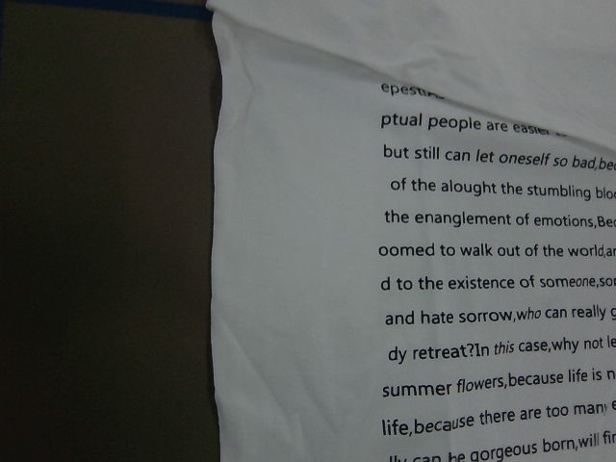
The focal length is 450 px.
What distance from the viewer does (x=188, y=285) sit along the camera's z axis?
26.1 centimetres

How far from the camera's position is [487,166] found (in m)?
0.317

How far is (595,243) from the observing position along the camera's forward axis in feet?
1.091

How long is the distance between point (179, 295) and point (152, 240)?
0.035 metres

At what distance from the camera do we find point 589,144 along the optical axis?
0.339m

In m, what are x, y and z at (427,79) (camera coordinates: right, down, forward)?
(0.083, -0.107, 0.311)

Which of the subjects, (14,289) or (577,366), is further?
(577,366)

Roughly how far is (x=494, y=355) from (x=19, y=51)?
1.138 feet

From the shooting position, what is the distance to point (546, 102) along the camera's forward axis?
33.3 cm

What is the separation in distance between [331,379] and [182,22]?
238 mm

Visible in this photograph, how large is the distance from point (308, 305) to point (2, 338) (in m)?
0.167

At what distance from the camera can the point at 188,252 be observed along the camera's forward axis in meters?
0.263

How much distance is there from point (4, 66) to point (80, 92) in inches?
1.63

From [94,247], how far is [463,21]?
29.3cm

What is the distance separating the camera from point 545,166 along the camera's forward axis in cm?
32.9

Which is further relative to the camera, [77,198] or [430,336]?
[430,336]

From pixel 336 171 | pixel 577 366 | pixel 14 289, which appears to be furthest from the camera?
pixel 577 366

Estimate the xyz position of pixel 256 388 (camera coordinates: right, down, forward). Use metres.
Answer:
(-0.030, 0.091, 0.263)

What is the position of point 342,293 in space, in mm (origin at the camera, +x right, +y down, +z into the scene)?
(21, 37, 282)

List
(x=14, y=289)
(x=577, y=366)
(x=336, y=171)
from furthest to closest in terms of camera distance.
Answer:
(x=577, y=366)
(x=336, y=171)
(x=14, y=289)

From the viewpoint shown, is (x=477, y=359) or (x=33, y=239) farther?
(x=477, y=359)

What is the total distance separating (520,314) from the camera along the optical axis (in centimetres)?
30.9

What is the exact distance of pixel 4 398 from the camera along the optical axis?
0.233 m
